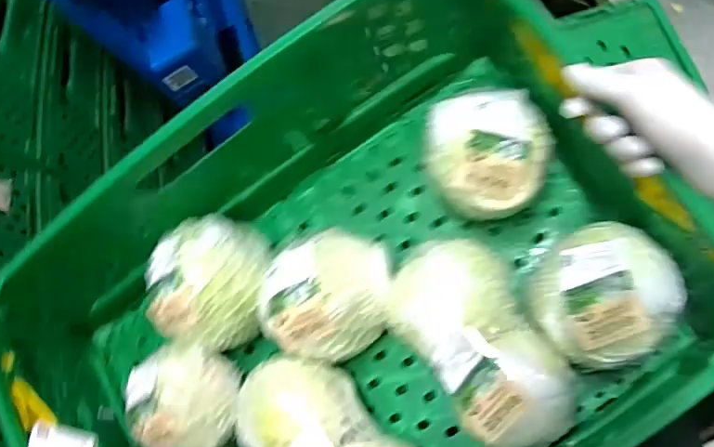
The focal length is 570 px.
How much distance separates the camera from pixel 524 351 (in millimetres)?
437

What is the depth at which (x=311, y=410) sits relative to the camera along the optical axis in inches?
18.72

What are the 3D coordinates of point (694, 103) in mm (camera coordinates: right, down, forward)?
(204, -74, 299)

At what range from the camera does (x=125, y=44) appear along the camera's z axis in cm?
124.7

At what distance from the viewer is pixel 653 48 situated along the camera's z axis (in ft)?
1.936

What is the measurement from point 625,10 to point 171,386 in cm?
65.3

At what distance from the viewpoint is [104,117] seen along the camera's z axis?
123.1 cm

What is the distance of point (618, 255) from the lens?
402 millimetres

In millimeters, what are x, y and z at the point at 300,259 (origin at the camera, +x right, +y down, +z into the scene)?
(-50, 31, 497)

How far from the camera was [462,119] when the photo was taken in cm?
47.8

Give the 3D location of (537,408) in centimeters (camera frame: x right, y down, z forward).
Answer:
(13.7, 14.3, 41.0)

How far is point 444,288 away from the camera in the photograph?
0.455 m

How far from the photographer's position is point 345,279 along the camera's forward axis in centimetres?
49.0

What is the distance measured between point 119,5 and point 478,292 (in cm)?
120.0
